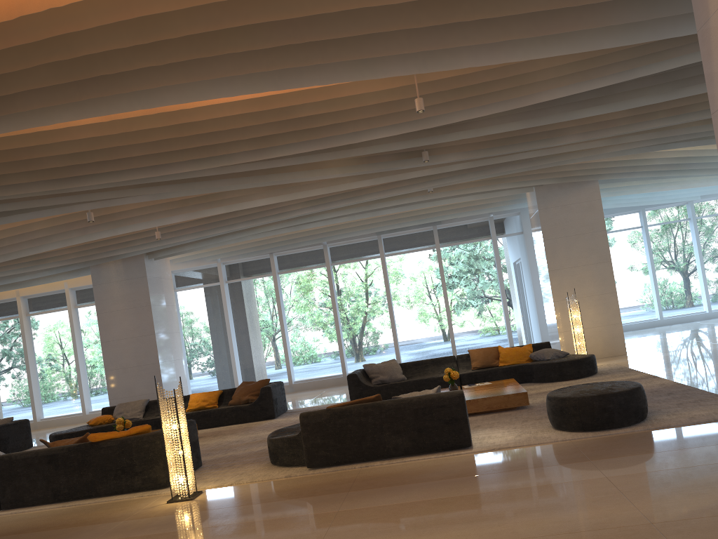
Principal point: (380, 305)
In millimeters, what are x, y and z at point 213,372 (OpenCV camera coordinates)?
(-4282, 1713, 15940)

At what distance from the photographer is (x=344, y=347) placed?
15587 millimetres

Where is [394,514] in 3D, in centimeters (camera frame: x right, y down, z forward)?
(10, 149, 444)

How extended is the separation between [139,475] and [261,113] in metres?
4.09

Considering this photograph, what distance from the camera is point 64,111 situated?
5397mm

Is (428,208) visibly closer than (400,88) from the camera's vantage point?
No

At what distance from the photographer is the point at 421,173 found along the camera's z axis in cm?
960

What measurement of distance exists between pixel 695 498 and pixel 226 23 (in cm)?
463

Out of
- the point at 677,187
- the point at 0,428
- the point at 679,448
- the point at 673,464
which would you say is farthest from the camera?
the point at 677,187

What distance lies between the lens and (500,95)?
22.6 feet

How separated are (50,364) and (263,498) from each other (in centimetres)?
1337

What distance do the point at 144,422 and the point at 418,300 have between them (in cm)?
713

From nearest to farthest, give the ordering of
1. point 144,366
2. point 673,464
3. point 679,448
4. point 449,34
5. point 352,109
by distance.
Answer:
point 673,464, point 679,448, point 449,34, point 352,109, point 144,366

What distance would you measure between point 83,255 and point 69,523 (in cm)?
795

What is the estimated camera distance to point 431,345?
1536cm

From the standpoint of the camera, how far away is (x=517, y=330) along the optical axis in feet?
49.7

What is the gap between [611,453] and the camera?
16.9 feet

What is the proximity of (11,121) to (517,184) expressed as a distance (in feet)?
28.3

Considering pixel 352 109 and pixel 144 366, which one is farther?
pixel 144 366

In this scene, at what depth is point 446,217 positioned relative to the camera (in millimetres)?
14456

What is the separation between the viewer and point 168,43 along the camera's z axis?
195 inches

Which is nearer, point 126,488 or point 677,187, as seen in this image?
point 126,488

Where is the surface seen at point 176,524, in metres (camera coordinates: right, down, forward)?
(-1.66, 1.78, 5.05)
